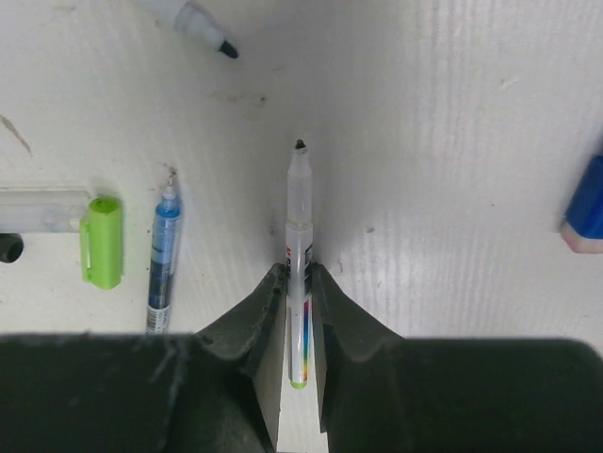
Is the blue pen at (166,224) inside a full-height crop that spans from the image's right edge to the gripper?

no

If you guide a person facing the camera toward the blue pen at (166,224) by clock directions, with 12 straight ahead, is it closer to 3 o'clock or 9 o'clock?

3 o'clock

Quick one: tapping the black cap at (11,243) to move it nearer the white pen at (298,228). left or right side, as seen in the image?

left

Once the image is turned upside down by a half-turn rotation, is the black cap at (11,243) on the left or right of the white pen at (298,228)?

right

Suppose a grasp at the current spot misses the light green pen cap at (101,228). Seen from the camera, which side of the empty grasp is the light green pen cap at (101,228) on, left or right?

left

